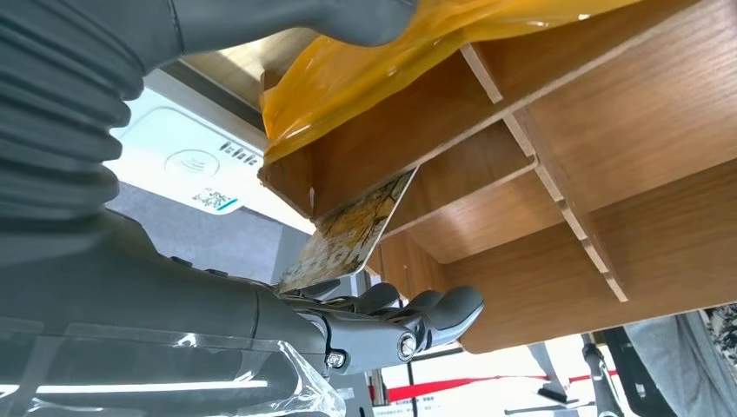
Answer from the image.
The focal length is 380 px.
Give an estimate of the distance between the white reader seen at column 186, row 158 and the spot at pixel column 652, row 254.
approx. 257 millimeters
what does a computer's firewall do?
it filters network traffic to block connections that aren't allowed.
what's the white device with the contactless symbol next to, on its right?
the wooden shelf unit
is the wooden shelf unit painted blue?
no, it's brown wood
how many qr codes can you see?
there's one qr code.
